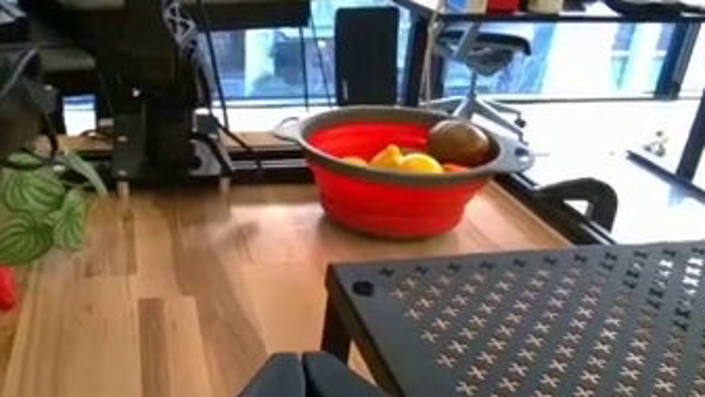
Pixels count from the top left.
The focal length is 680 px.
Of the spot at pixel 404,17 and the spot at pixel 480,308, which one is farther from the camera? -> The spot at pixel 404,17.
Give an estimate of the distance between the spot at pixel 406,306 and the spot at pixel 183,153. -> About 492 millimeters.
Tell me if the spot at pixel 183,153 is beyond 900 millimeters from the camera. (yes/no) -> No.
